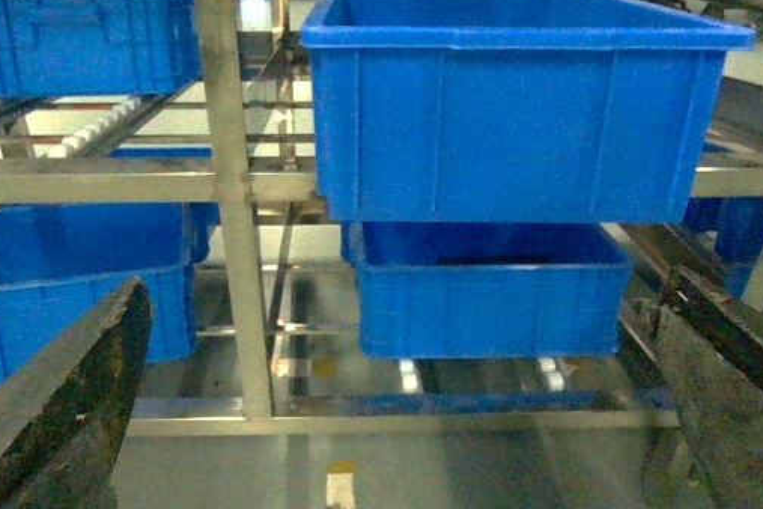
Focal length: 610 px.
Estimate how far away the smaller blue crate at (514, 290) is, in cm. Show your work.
Actual size ≈ 40.7 cm
Edges: (360, 290), (623, 290)
Apparent size = 623 - 360 = 263 px
Distance from the camera = focal length · actual size / apparent size = 610 · 40.7 / 263 = 94.4 cm
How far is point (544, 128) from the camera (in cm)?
50.1
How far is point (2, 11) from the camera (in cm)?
90.2
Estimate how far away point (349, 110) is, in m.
0.497
